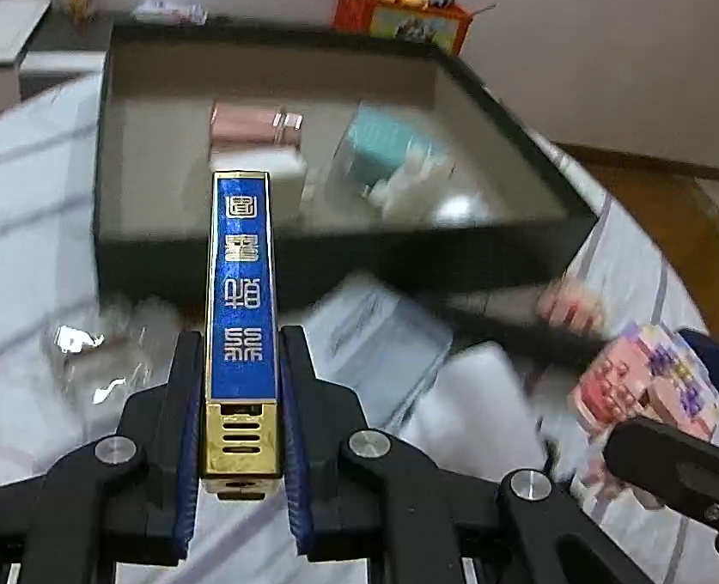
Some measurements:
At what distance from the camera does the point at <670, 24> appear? Around 1741 millimeters.
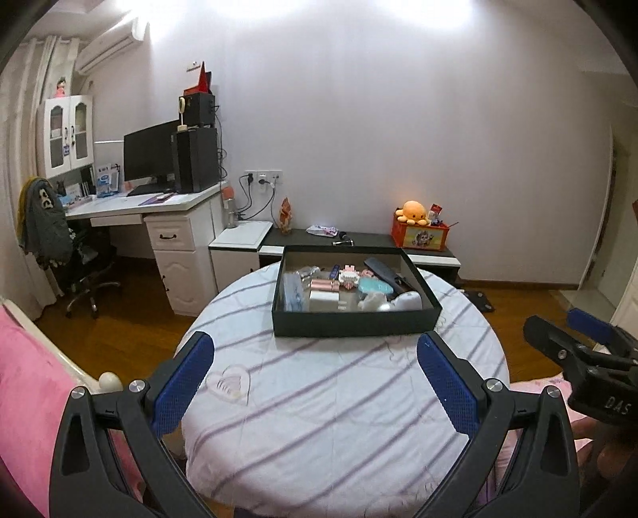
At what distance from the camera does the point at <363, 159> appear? Around 1402 millimeters.
